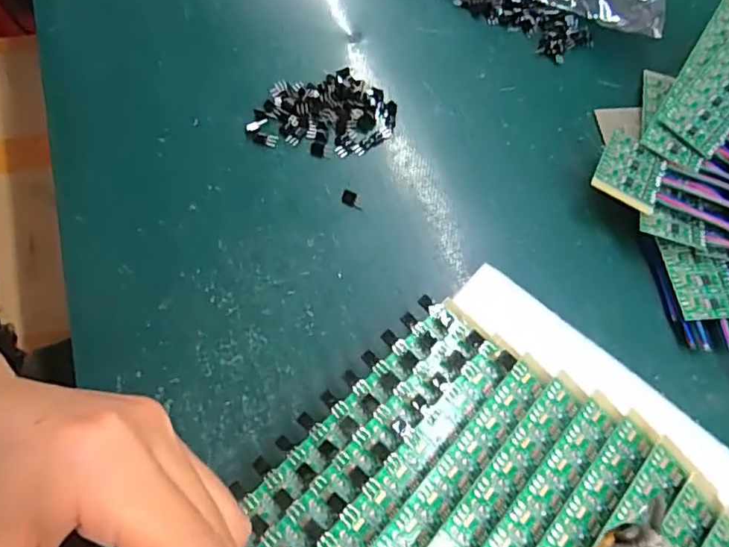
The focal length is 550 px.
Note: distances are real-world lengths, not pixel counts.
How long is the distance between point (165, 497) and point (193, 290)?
13.3 centimetres

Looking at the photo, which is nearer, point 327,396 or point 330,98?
point 327,396

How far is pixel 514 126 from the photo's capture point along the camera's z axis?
315mm

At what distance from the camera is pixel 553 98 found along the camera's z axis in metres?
0.323

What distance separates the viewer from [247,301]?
263mm

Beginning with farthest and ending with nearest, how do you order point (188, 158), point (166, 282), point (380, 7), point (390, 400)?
point (380, 7), point (188, 158), point (166, 282), point (390, 400)

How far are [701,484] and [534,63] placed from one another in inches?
9.66

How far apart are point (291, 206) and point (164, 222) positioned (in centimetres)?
6.4

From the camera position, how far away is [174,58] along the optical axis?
1.070 ft

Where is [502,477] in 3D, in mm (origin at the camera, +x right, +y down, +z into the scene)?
(52, 76, 209)

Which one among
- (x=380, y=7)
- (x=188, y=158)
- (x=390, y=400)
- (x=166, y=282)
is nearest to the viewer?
(x=390, y=400)

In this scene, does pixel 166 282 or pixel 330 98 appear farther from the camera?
pixel 330 98

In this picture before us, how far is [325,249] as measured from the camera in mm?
277

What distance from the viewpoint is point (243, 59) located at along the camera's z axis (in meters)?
0.325

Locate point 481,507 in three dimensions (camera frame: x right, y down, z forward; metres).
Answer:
(0.043, 0.085, 0.204)

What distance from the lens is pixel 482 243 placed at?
0.283m

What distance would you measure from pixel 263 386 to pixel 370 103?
168 mm

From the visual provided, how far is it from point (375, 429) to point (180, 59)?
242 millimetres

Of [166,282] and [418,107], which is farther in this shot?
[418,107]

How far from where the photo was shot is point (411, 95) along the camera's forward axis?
320 mm

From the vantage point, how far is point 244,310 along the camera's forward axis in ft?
0.860

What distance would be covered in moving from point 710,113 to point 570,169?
0.076 meters

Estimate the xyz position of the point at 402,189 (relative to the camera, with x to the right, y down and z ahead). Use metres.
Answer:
(0.021, -0.045, 0.294)
